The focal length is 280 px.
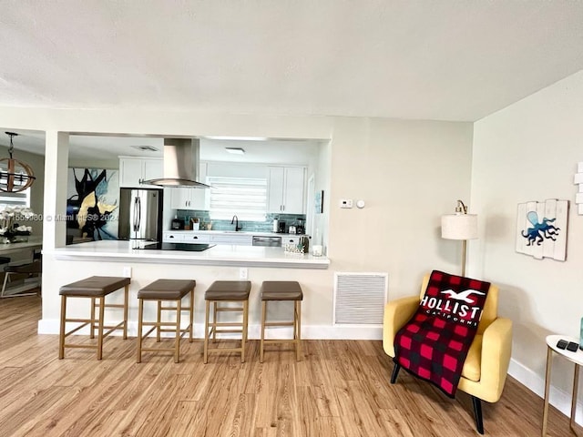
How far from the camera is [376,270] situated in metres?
2.95

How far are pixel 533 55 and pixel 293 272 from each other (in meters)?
2.45

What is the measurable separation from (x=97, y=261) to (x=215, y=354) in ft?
5.10

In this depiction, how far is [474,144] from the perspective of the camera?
2912 millimetres

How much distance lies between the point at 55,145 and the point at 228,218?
3128mm

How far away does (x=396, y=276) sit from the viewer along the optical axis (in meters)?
2.95

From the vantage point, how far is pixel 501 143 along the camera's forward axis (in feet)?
8.39

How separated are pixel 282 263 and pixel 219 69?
5.87ft

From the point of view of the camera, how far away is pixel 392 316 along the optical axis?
7.36ft

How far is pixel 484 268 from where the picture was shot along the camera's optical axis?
2740 mm

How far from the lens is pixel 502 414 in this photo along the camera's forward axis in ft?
6.33

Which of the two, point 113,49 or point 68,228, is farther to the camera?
point 68,228

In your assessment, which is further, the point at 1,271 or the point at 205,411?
the point at 1,271

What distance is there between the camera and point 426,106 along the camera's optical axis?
254 centimetres

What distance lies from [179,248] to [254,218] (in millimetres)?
2473

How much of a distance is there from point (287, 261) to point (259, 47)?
72.9 inches

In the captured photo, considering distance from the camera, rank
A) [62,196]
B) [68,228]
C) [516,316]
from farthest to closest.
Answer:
1. [68,228]
2. [62,196]
3. [516,316]

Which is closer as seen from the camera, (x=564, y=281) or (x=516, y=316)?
(x=564, y=281)

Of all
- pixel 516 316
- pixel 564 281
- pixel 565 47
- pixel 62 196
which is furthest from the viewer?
pixel 62 196

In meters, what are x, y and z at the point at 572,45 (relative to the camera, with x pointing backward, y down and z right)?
(-1.59, -0.98, 1.59)

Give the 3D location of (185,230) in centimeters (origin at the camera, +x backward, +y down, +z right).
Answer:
(-528, 23, -199)

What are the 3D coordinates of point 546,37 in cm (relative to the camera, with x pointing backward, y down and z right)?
(-153, -98, 138)

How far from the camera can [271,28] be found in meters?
1.52
